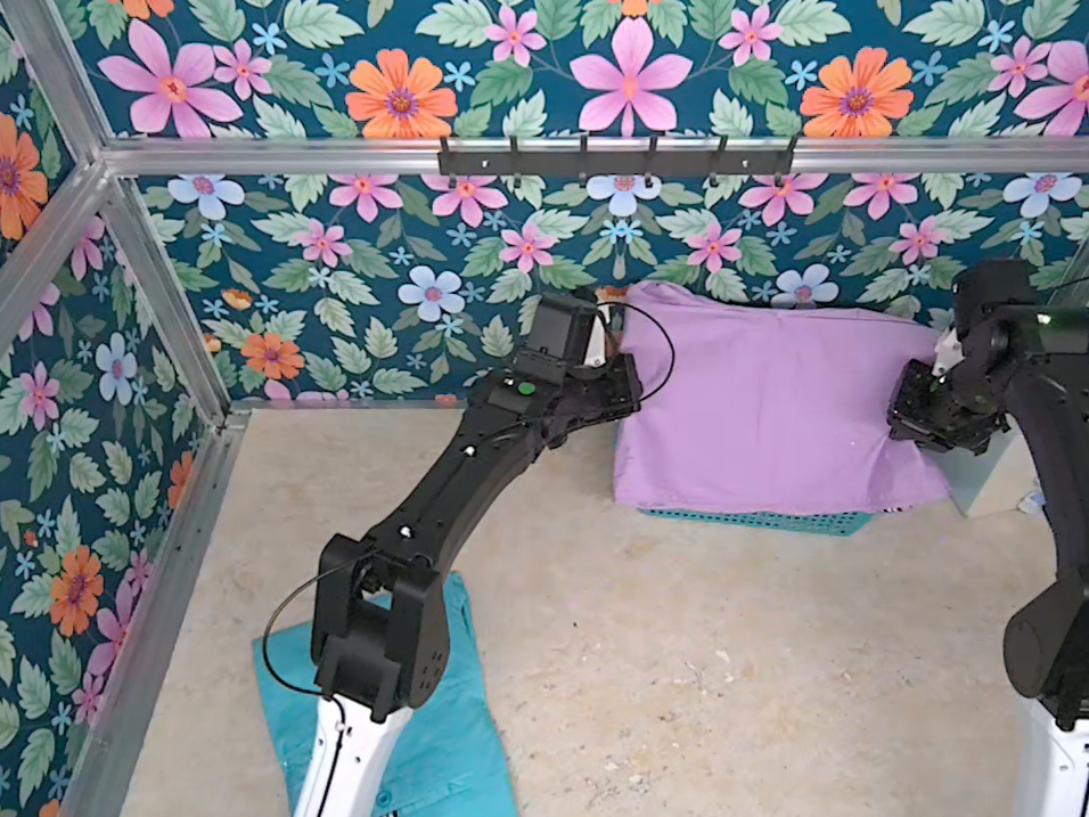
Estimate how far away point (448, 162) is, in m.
0.939
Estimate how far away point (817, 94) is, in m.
0.912
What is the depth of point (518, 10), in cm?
84.3
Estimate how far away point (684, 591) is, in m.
1.040
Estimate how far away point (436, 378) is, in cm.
123.7
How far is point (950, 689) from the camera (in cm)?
95.0
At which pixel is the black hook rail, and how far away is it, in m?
(515, 162), 0.943 m
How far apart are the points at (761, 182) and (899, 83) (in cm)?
17.6
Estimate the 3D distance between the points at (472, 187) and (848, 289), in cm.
51.3
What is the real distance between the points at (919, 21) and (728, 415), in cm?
44.7
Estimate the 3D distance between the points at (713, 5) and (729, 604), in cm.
65.9
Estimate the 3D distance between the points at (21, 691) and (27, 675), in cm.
1.8
